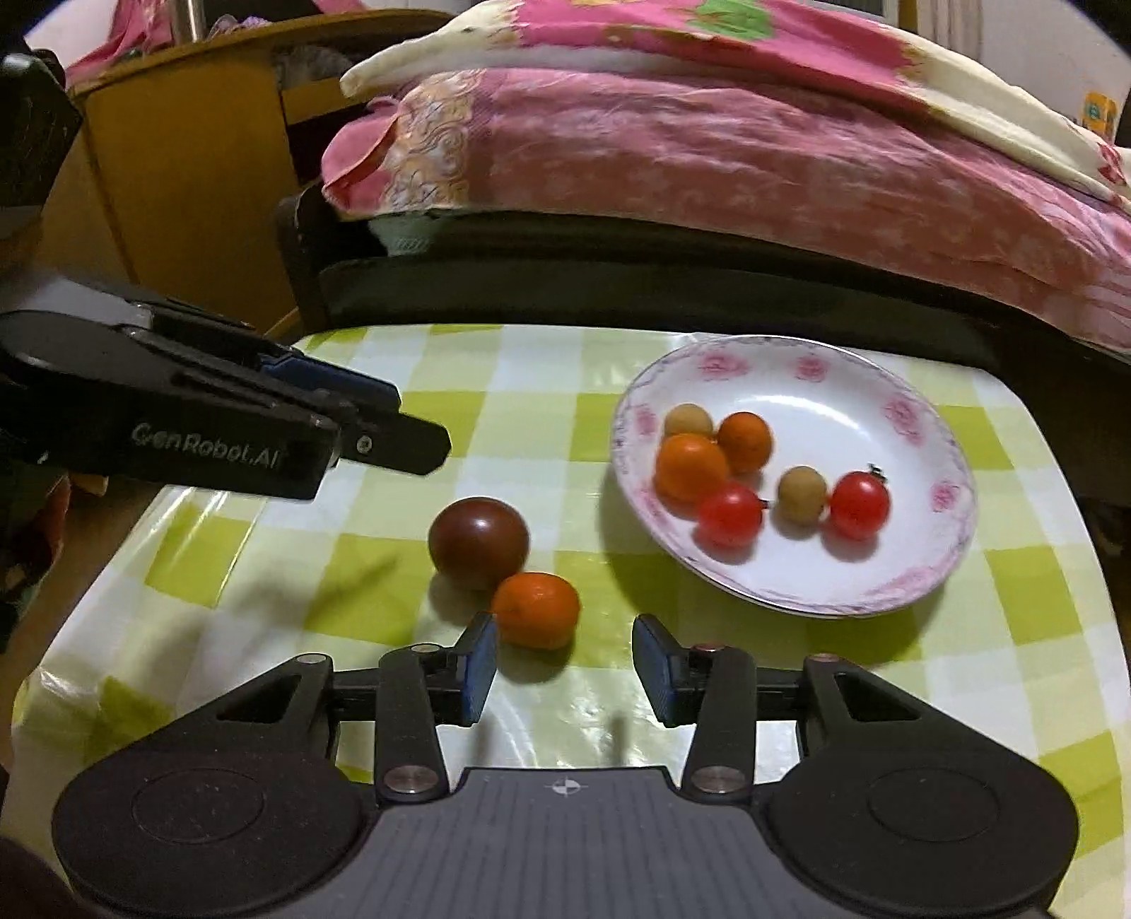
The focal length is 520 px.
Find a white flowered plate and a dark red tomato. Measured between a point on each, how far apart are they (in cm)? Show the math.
White flowered plate: at (914, 401), depth ≈ 23.8 cm
Dark red tomato: at (478, 541), depth ≈ 20.1 cm
Difference across the image ≈ 23.4 cm
Depth difference = 23.8 − 20.1 = 3.7 cm
Straight-line distance = √(difference across the image² + depth difference²) = √(23.4² + 3.7²) = 23.7 cm
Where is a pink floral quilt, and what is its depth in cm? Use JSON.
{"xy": [707, 156], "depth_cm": 26.1}
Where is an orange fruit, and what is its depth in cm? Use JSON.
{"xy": [535, 610], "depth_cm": 18.7}
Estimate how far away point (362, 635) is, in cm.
21.0
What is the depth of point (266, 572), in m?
0.231
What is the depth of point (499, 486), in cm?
26.4
